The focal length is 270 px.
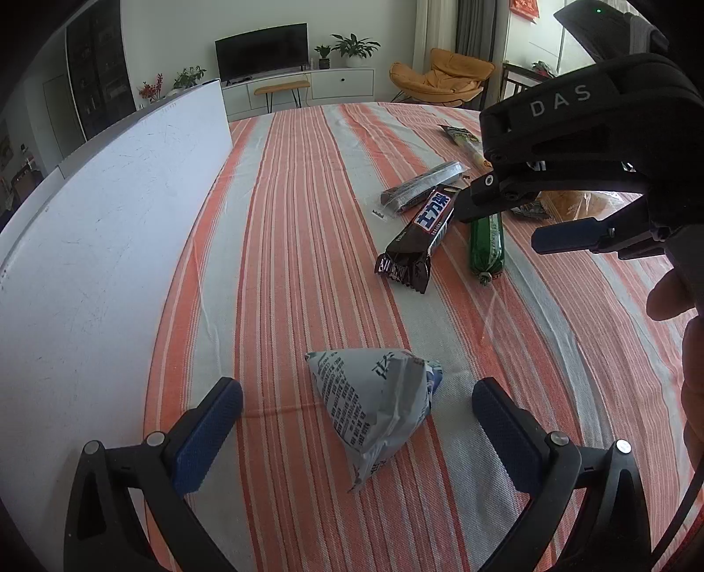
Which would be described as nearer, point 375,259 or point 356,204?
point 375,259

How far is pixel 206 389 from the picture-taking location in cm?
11.0

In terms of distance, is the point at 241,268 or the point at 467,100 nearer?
the point at 241,268

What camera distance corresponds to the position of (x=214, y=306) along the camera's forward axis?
13.8 cm

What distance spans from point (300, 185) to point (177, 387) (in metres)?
0.180

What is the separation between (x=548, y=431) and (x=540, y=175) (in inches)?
4.46

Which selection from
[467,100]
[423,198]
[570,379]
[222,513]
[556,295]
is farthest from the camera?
[467,100]

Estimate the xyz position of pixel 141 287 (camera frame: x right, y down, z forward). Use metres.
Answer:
(-0.117, -0.008, 0.114)

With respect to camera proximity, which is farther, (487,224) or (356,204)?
(356,204)

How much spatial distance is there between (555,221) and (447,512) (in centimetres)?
23.5

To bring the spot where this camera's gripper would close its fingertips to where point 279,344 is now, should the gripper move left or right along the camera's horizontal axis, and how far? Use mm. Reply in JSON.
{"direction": "left", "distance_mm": 36}

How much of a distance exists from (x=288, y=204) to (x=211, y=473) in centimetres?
18.3

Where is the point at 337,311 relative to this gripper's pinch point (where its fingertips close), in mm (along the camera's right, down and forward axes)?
(-9, -30, 6)

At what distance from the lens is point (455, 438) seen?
3.86 inches

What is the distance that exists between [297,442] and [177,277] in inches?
5.15

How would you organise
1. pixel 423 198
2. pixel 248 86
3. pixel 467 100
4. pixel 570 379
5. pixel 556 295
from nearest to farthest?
pixel 570 379, pixel 556 295, pixel 423 198, pixel 467 100, pixel 248 86

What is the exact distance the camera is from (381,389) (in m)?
0.081

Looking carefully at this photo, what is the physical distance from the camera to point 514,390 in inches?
4.29

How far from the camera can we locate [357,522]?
0.258 ft

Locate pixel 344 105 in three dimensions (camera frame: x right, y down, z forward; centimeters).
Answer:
(-1.8, -34.4, 38.4)

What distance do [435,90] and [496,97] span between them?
0.839 metres

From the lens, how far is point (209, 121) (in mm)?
197

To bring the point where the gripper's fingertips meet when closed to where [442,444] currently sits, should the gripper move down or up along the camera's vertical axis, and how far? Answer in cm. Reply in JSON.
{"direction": "down", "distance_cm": 2.4}

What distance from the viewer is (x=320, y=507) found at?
3.24 inches

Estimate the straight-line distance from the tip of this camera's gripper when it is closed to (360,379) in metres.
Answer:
0.046

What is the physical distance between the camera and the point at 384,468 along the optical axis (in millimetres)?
92

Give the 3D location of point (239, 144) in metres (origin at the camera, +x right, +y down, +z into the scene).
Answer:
(-0.152, -0.207, 0.288)
